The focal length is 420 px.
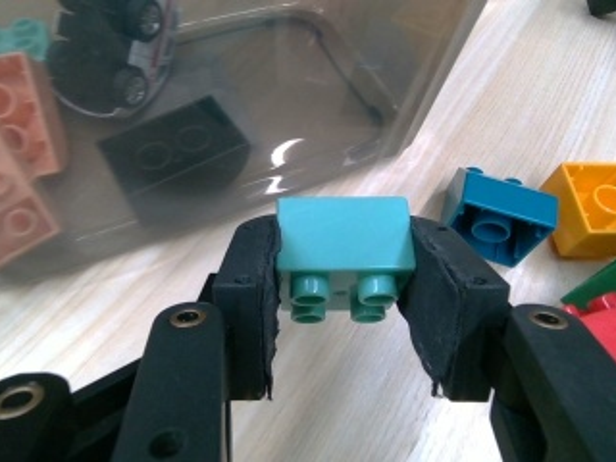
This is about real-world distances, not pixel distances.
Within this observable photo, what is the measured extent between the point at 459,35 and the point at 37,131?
0.16 metres

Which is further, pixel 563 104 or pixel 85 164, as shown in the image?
pixel 563 104

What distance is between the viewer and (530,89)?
21.6 centimetres

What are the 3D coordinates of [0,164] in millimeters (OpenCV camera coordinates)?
(-107, -23, 143)

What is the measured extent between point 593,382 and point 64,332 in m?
0.15

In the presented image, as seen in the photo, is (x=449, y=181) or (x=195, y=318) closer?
(x=195, y=318)

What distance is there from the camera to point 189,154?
0.583 ft

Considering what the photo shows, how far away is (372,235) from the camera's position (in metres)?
0.10

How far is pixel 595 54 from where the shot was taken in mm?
232

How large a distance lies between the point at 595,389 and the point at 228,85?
194 mm

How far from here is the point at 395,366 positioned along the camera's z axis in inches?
5.69

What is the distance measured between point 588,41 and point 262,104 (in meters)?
0.19

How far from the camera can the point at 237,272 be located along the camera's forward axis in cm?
7.9

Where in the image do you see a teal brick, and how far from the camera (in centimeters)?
(341, 253), 9.6 centimeters

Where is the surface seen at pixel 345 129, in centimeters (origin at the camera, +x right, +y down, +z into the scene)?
(1.7, -4.7, 19.5)

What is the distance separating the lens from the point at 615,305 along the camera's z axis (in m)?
0.13

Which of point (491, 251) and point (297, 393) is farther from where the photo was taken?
point (491, 251)

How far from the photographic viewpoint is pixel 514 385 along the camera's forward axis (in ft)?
0.23
